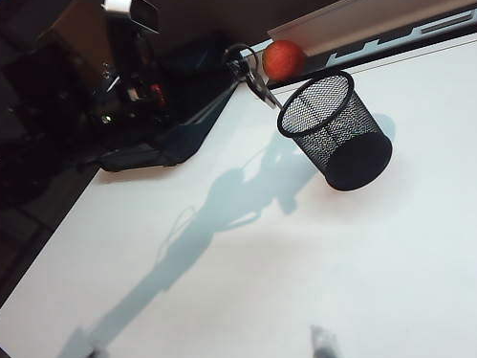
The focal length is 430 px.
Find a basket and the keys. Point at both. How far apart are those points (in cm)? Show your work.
Basket: pixel (333, 132), depth ≈ 43.3 cm
Keys: pixel (250, 70), depth ≈ 41.0 cm
Difference across the image ≈ 9.9 cm
Depth difference = 43.3 - 41.0 = 2.3 cm
Distance = √(difference across the image² + depth difference²) = √(9.9² + 2.3²) = 10.2 cm
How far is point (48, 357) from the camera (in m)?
0.679
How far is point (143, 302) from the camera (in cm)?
60.4
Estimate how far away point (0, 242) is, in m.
2.696
